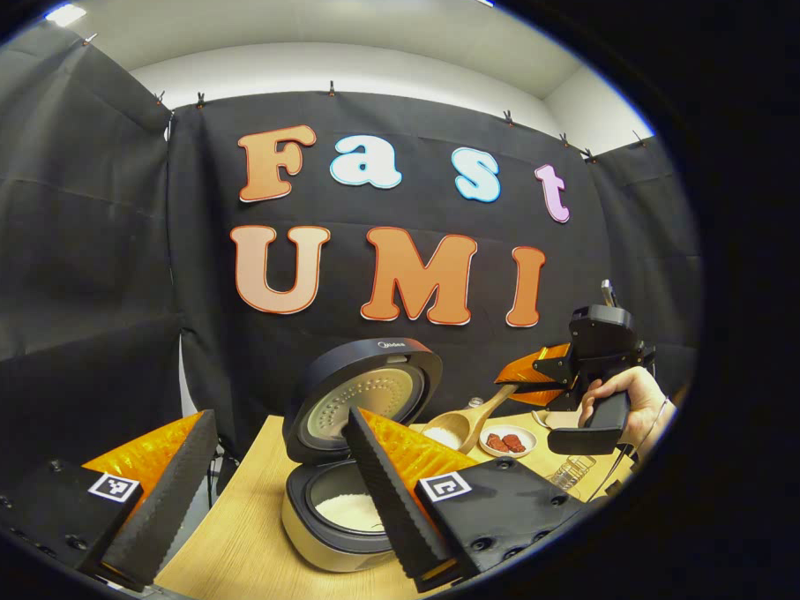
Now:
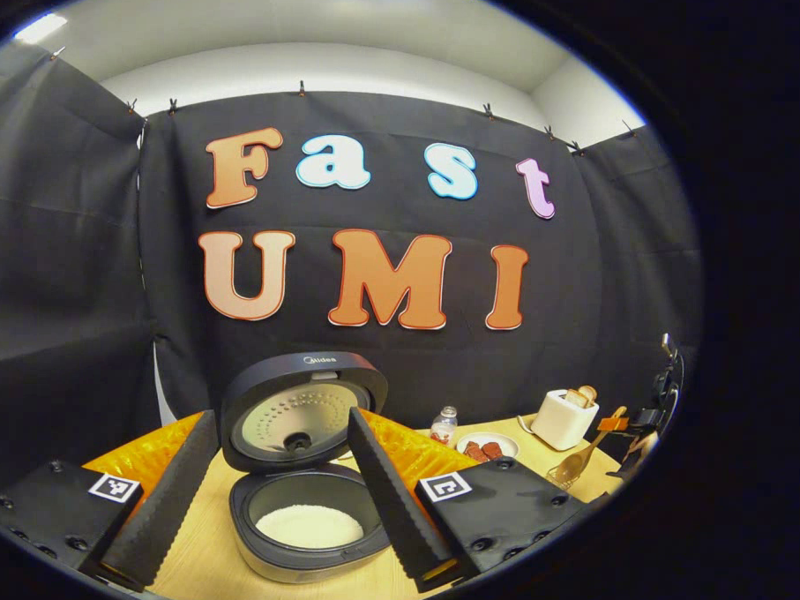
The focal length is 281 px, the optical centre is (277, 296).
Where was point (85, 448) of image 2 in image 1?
[101, 447]
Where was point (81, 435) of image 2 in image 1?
[102, 432]
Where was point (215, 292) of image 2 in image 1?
[247, 286]
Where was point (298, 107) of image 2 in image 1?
[329, 106]
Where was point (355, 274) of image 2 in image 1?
[388, 271]
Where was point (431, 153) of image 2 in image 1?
[458, 157]
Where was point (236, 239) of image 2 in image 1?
[270, 233]
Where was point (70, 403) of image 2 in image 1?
[97, 398]
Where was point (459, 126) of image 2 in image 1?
[482, 131]
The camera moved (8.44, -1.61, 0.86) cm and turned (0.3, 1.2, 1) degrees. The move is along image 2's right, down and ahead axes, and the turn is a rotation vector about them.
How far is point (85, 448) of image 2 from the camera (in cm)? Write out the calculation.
Match in image 1: (101, 447)
Lens distortion: too large to triangulate
Depth by eye ~ 55.9 cm
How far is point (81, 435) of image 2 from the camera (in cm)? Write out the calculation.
Match in image 1: (102, 432)
Lens distortion: too large to triangulate
Depth by eye ~ 56.1 cm
